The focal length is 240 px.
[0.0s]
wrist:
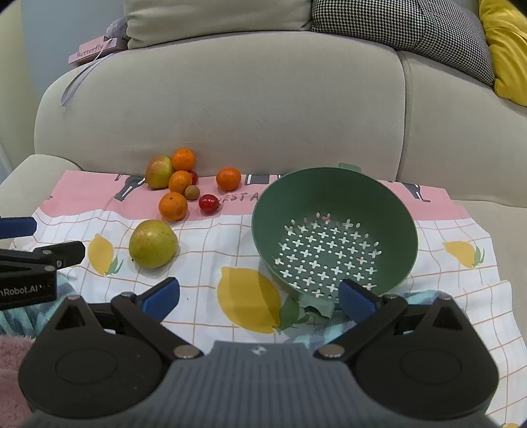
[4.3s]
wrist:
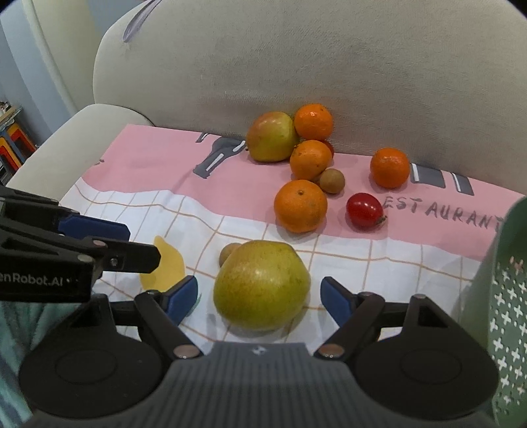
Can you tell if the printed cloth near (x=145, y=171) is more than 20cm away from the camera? yes
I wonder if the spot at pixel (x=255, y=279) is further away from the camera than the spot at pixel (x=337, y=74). no
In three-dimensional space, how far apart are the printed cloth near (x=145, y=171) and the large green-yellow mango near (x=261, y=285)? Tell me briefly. Just about 27cm.
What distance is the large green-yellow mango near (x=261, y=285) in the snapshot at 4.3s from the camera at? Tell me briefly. Around 13cm.
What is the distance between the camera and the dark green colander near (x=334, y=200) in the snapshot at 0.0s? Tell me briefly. Looks like 34cm.
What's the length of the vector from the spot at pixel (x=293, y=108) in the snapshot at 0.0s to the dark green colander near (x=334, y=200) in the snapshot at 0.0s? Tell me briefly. 18cm or so.
